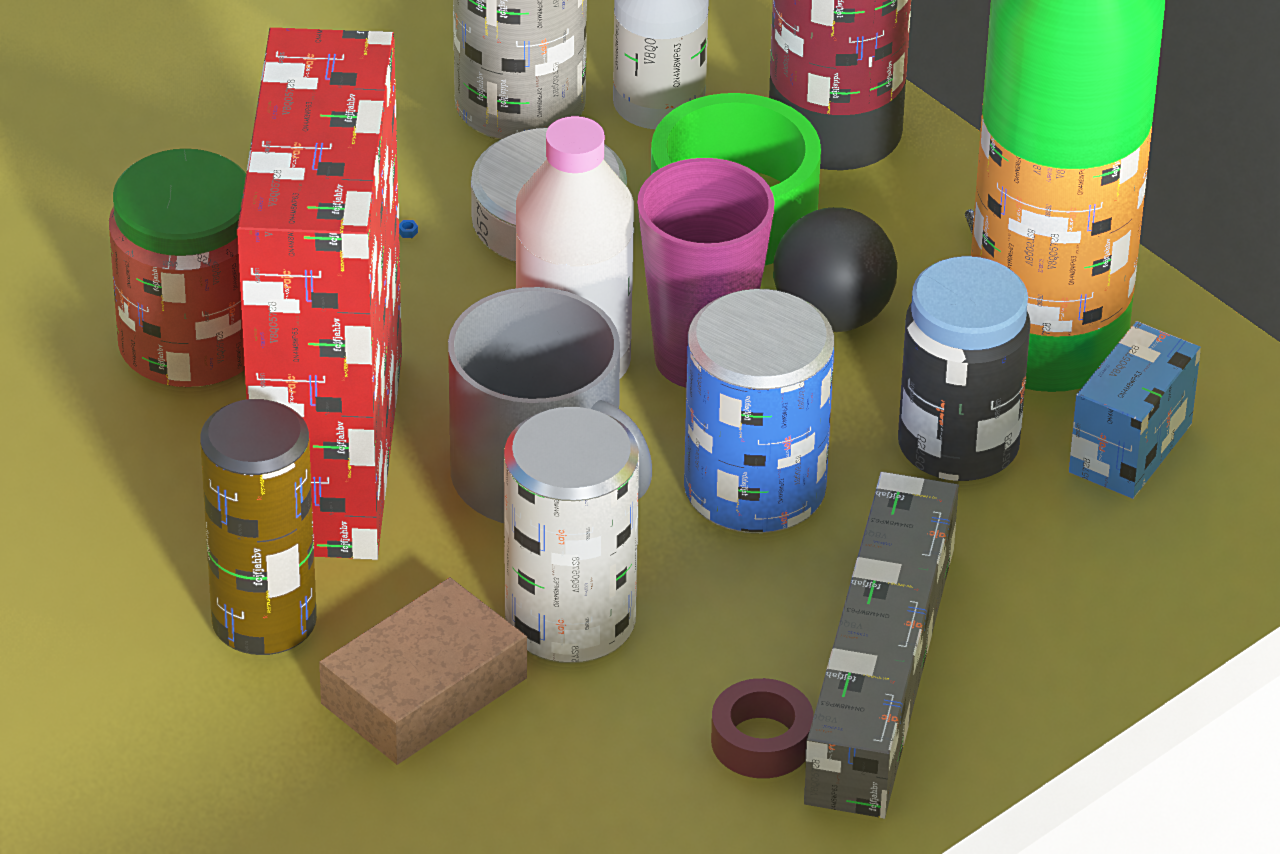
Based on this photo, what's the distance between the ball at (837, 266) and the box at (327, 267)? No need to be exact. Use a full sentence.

The ball at (837, 266) and the box at (327, 267) are 0.3 m apart.

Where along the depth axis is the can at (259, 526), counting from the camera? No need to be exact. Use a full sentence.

Relative to the camera, the can at (259, 526) sits at a depth of 2.5 m.

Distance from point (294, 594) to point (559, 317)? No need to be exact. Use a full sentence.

The actual distance between point (559, 317) and point (294, 594) is close to 0.2 m.

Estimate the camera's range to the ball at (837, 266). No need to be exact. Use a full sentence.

The estimated depth of the ball at (837, 266) from the camera is 2.7 m.

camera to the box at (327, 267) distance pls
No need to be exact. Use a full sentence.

The box at (327, 267) lies at roughly 2.5 m from the camera.

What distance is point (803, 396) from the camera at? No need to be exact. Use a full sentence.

The distance between the lens and point (803, 396) is 2.6 m.

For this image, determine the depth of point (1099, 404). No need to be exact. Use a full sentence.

From the viewpoint of this photo, point (1099, 404) is 2.6 m away.

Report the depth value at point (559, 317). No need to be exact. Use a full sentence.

Seen from the camera, point (559, 317) lies at a depth of 2.6 m.

